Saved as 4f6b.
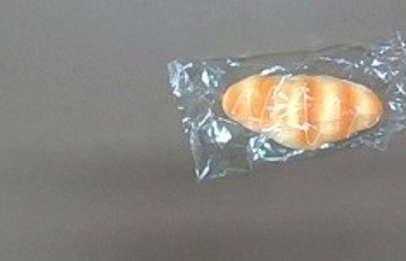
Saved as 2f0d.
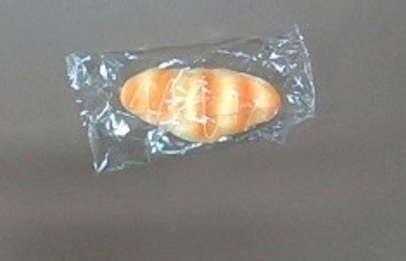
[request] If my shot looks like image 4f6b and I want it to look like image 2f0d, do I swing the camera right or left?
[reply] right
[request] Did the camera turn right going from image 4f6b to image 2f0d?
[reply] yes
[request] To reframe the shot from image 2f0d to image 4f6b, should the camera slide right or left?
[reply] left
